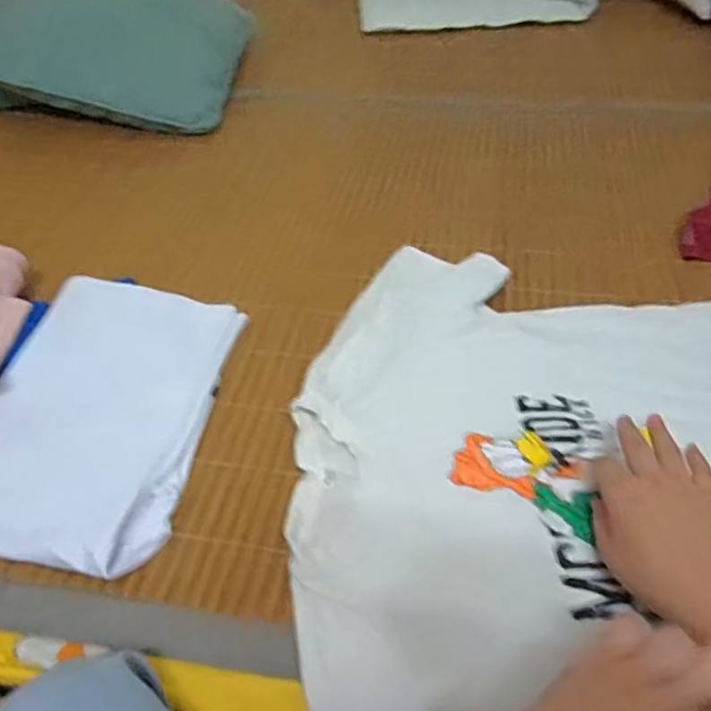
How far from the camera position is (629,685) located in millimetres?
335

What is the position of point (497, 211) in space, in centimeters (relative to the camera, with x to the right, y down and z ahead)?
(17.7, -18.2, 80.6)

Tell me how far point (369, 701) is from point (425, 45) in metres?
1.137

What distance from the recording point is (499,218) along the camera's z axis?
792 millimetres

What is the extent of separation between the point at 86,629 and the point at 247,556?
0.406ft

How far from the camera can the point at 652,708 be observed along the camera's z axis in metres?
0.329

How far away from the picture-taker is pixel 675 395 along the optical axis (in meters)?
0.583

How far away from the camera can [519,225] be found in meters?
0.779

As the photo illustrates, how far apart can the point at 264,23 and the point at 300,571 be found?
114.1cm

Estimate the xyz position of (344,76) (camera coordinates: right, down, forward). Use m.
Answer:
(-0.022, -0.483, 1.082)

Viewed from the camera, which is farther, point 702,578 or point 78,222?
point 78,222

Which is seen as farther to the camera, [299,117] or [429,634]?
[299,117]

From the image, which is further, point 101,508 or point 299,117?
point 299,117

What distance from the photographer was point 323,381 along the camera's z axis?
594 millimetres

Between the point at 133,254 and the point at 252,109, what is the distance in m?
0.368

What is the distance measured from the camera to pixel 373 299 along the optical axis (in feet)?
2.261

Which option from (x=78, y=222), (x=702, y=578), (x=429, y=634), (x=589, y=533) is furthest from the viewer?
(x=78, y=222)

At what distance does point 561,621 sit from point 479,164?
24.53 inches

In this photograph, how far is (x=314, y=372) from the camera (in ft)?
1.972

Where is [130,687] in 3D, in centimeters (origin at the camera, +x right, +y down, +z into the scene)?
(-13.1, 19.1, 35.8)

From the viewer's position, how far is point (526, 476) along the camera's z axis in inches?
20.74

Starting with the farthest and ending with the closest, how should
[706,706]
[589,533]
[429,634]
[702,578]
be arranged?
[589,533] → [429,634] → [702,578] → [706,706]

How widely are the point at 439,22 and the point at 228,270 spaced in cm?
79.7
